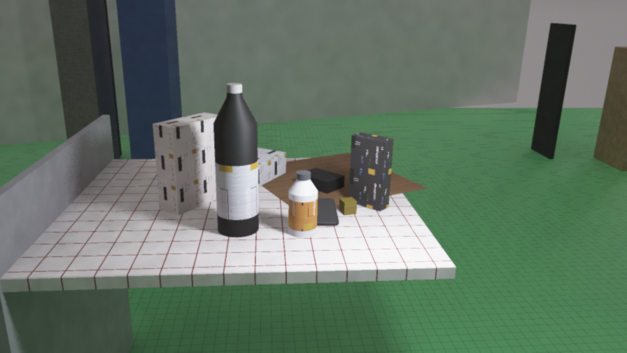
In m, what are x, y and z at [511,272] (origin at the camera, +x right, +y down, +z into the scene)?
(0.884, 0.427, 2.336)

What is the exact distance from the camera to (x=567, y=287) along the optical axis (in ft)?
7.274

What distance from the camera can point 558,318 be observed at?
6.550ft

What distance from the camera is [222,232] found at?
3.584ft

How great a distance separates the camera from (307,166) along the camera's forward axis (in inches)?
61.42

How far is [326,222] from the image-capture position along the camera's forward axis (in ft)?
3.759

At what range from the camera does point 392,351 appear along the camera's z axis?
178.8cm

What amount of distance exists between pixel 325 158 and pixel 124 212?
0.661 meters

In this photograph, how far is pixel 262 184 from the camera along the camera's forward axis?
54.77 inches

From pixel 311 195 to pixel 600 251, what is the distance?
6.809ft

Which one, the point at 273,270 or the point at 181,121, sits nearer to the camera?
the point at 273,270

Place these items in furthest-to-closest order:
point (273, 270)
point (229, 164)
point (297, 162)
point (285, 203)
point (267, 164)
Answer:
point (297, 162) > point (267, 164) > point (285, 203) > point (229, 164) > point (273, 270)

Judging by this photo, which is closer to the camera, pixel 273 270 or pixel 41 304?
pixel 273 270

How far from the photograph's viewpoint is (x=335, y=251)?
1036 millimetres

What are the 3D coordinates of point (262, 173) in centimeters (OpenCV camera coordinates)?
(-13.6, -0.8, 138.2)

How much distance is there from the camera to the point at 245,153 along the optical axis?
3.397 feet

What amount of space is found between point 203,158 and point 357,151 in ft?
1.188

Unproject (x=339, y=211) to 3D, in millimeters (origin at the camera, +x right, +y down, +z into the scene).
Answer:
(62, 82, 1233)

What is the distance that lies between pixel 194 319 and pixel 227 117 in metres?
1.165

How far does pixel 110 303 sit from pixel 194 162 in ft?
2.086

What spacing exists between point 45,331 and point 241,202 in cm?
49.8

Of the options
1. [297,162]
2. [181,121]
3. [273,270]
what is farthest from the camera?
[297,162]
